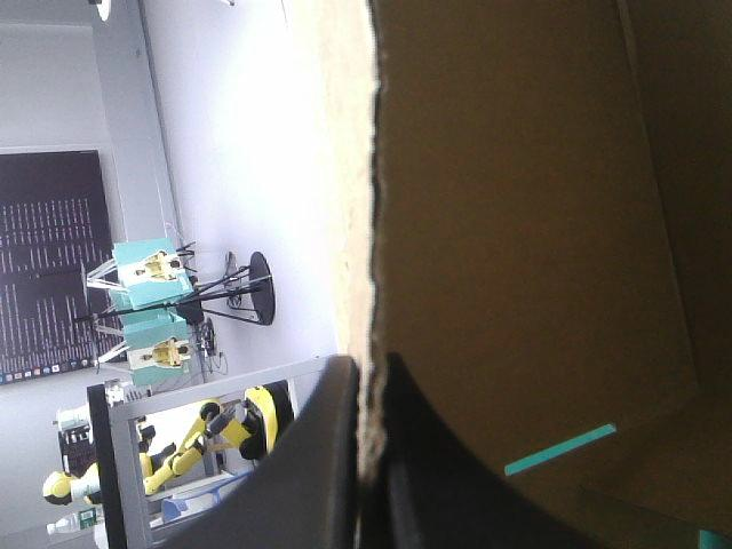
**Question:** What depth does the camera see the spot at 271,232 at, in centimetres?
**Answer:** 320.5 centimetres

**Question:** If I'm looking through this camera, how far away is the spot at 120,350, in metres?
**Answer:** 3.431 metres

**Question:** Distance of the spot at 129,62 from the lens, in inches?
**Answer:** 190.1 inches

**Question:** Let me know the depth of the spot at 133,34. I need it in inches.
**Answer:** 190.5 inches

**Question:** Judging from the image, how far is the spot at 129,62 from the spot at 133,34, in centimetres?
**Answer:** 23.7 centimetres

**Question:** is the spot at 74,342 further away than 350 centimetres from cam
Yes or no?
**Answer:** yes

